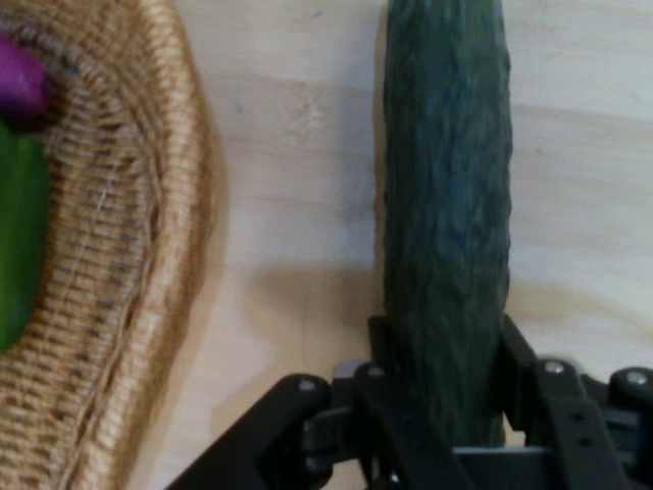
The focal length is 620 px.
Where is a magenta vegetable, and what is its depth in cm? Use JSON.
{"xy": [26, 82], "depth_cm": 21.1}
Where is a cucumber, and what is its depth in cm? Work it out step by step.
Position in the image: (23, 162)
Edges: (24, 136), (24, 330)
Span in the image = 330 - 136 = 194 px
Physical span ≈ 6.6 cm
Distance = focal length × physical span / span in the image = 620 × 6.6 / 194 = 21.1 cm
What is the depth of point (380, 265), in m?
0.221
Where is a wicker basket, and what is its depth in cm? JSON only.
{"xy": [126, 132], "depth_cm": 23.5}
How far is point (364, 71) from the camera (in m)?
0.231
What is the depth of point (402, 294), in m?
0.158
